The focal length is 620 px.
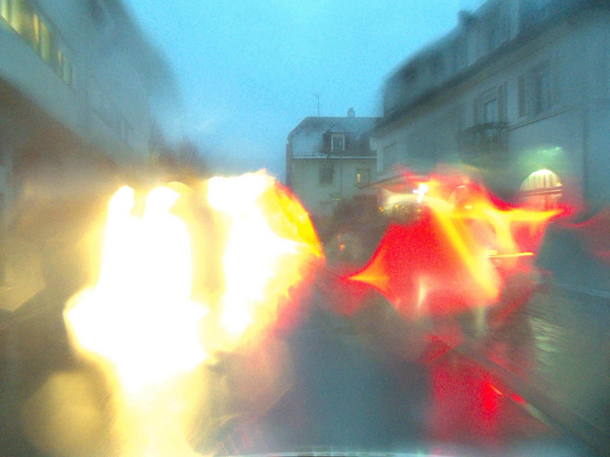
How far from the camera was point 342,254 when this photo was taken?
752 inches

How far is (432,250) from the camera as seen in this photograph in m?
9.94

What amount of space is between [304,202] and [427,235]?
40758 millimetres

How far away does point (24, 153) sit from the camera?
19.3 m

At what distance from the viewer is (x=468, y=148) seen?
949 inches

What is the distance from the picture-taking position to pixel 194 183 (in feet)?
150

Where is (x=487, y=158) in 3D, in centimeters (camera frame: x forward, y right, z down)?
(2322, 692, -253)

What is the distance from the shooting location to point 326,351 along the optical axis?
24.0ft

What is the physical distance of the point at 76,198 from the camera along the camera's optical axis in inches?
912

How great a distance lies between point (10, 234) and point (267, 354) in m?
14.3

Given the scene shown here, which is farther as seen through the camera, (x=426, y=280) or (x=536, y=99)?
(x=536, y=99)

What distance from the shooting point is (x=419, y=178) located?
32130mm

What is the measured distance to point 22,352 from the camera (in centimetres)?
1905

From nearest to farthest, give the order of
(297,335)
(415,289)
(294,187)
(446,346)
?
(446,346) → (297,335) → (415,289) → (294,187)

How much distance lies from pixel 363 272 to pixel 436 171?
12.4 metres

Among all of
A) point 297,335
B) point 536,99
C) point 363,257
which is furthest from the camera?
point 536,99

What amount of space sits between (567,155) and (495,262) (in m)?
11.1

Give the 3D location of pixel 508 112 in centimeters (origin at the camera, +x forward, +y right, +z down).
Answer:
(2277, 758, -412)

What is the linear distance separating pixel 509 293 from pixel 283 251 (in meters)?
22.7

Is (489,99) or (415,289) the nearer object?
(415,289)

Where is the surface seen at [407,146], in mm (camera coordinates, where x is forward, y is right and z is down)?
(34062, 5695, -4369)

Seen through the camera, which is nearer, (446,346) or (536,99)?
(446,346)

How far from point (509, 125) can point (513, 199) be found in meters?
2.62
